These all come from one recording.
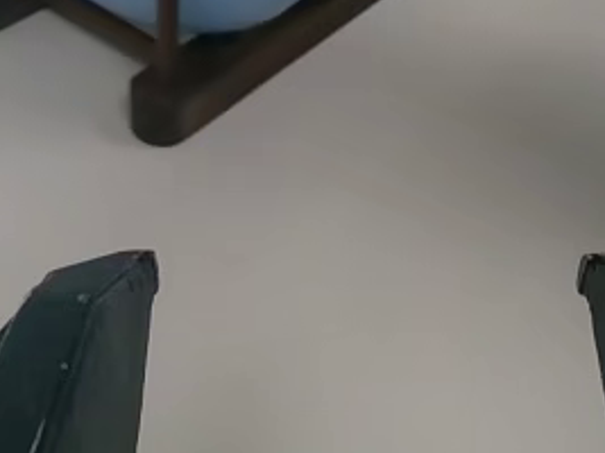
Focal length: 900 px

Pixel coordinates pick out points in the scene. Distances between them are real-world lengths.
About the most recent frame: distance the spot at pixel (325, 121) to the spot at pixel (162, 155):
6.4cm
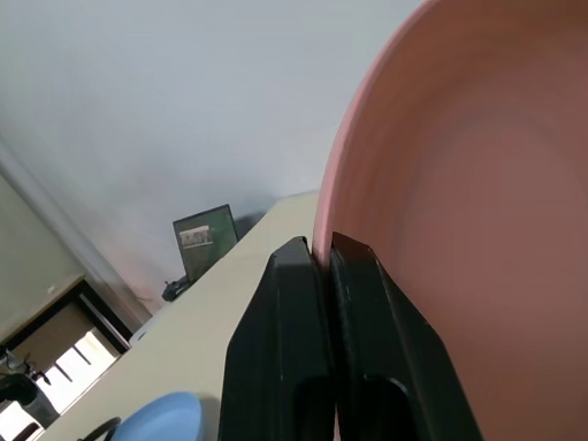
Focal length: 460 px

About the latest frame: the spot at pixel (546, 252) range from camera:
16.0cm
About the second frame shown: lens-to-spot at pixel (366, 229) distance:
11.9cm
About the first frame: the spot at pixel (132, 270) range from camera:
8.8cm
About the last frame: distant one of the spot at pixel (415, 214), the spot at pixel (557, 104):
the spot at pixel (557, 104)
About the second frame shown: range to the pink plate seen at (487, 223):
14.7cm
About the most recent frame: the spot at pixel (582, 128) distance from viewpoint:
16.8cm
